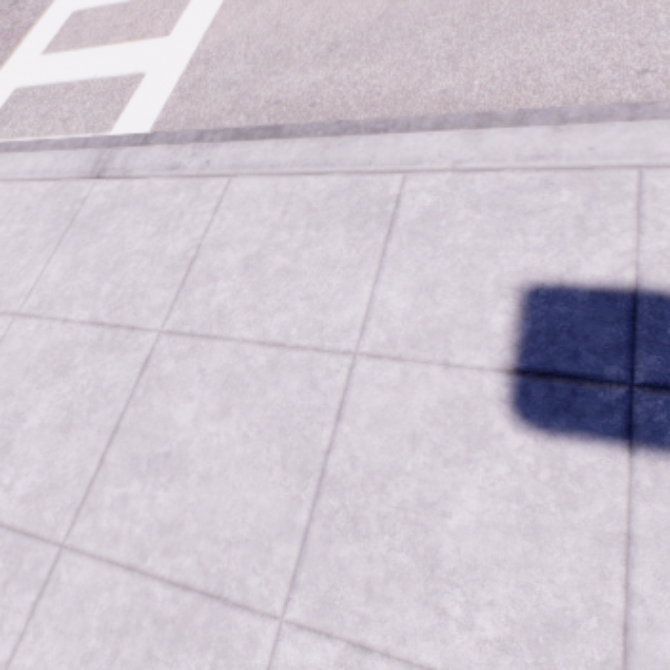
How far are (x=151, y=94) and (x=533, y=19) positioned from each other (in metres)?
3.39

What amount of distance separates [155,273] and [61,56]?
4.25 meters

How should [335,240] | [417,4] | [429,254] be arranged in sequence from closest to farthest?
[429,254] < [335,240] < [417,4]

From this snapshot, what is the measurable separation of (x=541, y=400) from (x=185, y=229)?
2.49 m

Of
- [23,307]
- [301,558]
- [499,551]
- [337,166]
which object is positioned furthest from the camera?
[23,307]

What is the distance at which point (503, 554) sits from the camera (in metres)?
2.52

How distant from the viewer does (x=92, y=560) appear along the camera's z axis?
9.86ft

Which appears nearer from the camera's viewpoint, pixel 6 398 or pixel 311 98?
pixel 6 398

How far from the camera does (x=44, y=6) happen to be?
7362 mm

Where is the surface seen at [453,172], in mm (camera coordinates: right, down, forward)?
(690, -971, 3573)

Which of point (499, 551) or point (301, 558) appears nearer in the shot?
point (499, 551)

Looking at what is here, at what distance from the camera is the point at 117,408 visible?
3.43 m

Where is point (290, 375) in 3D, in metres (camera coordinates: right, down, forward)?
(-0.24, 0.20, 3.20)

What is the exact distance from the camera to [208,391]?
330 cm

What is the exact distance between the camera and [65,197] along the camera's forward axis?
182 inches

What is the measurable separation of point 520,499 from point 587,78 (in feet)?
9.46

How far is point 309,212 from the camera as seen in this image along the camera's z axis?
12.3 feet

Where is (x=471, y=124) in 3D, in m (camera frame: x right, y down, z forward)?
(0.89, -1.40, 3.99)

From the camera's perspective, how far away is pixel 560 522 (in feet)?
8.26

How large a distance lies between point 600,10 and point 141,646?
483 centimetres

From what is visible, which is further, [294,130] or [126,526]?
[294,130]

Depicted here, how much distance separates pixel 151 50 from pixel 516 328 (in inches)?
196

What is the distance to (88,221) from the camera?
14.3ft
